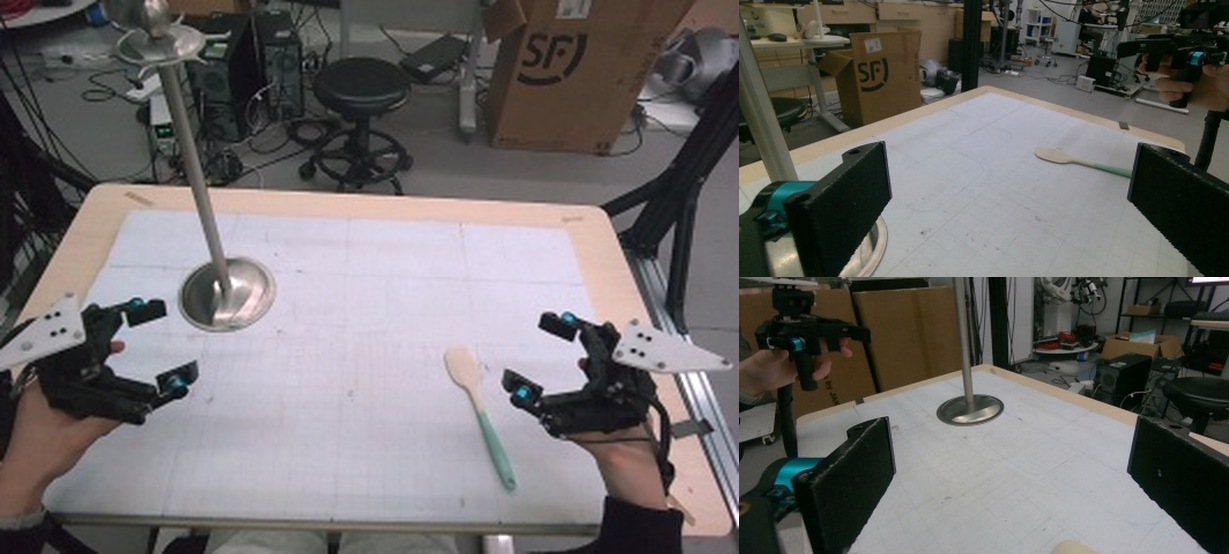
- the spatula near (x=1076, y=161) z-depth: 463 mm
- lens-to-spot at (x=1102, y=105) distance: 2835 mm
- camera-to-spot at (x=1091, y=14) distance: 3738 mm
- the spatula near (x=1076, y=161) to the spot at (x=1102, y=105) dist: 2677 mm
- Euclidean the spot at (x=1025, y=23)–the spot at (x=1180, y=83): 4565 mm
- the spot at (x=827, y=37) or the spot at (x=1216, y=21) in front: the spot at (x=1216, y=21)
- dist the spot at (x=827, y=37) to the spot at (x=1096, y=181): 1620 mm
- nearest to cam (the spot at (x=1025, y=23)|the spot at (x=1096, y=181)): the spot at (x=1096, y=181)
